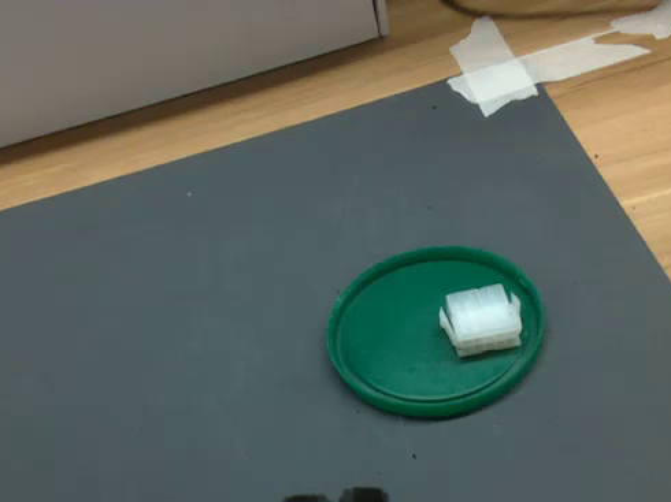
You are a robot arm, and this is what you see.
The green lid measures 8.5 cm across.
From where the picture was taken, the white terminal is about 31.7 cm away.
From the green lid located at (x=385, y=344) to the white terminal located at (x=482, y=320) it is 4.0 cm.
The depth of the green lid is 33.5 cm.
